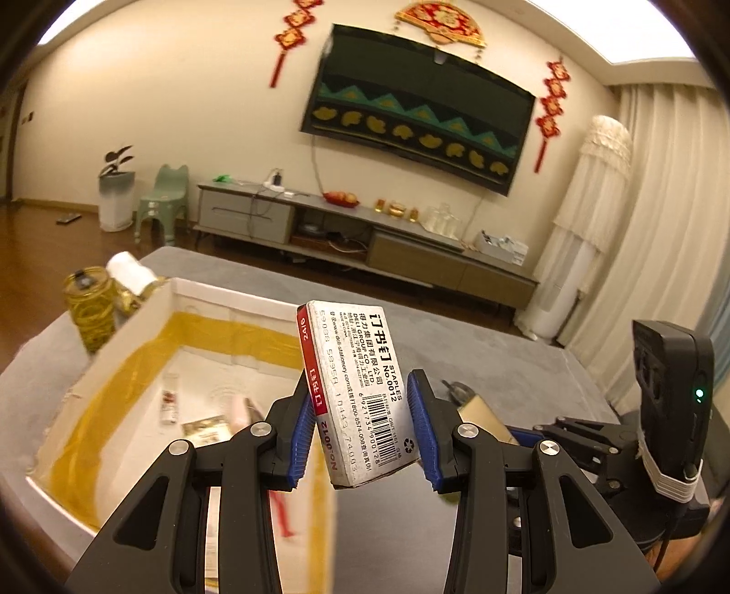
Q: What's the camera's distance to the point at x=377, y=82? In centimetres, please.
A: Close to 131.3 centimetres.
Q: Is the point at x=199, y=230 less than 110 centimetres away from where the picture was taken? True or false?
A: false
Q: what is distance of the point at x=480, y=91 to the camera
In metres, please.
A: It's about 1.297 metres away.
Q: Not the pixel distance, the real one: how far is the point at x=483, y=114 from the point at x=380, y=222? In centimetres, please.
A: Approximately 101.9 centimetres.
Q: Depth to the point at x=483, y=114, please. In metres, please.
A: Close to 1.373 metres.
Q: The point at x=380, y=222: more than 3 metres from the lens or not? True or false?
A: false
